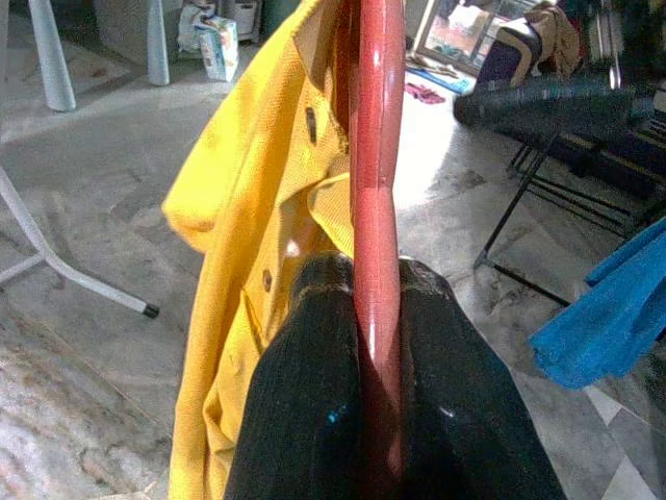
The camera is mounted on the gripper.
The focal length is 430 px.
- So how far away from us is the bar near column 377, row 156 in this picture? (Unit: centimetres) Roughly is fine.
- 8cm
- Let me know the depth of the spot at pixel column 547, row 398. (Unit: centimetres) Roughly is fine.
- 103cm
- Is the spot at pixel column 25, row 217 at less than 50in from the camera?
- Yes
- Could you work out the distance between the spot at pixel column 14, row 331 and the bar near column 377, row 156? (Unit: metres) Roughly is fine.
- 0.99m
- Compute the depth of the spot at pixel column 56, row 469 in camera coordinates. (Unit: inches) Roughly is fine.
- 27in
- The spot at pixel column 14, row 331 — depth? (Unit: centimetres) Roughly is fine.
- 82cm
